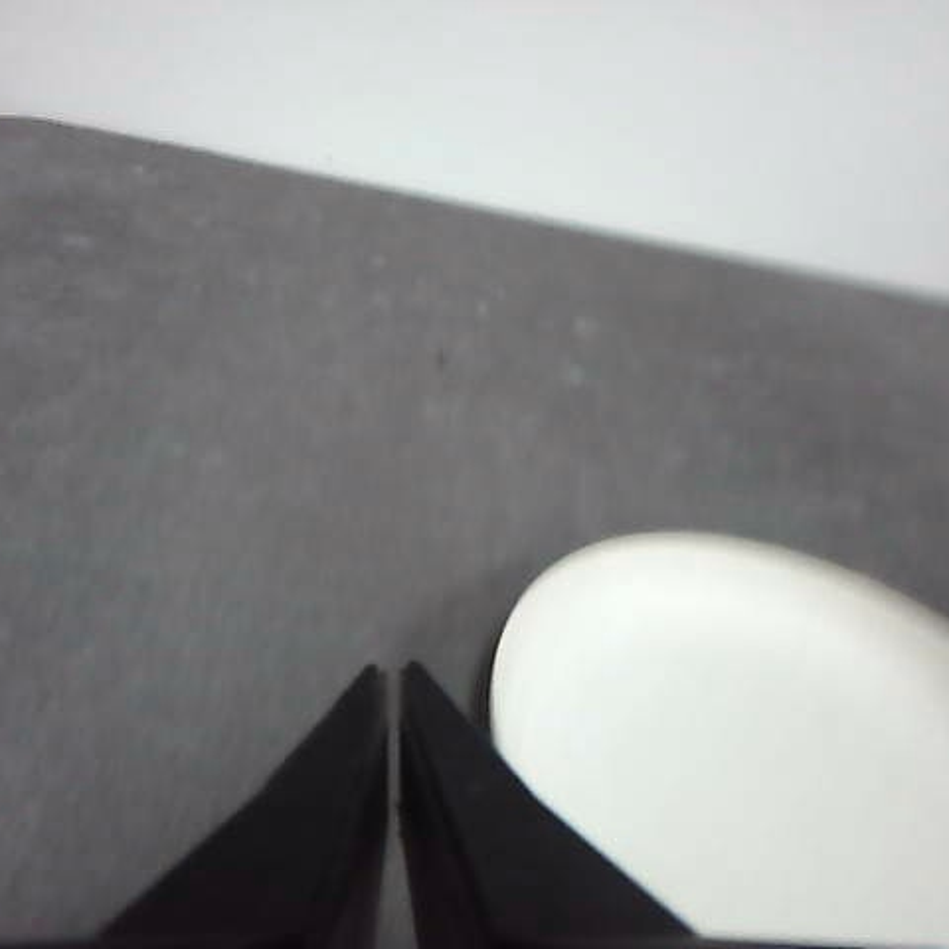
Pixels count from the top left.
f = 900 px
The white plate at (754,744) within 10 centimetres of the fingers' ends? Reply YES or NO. NO
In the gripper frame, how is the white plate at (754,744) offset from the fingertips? right: 11.8 centimetres, down: 11.8 centimetres, forward: 14.4 centimetres
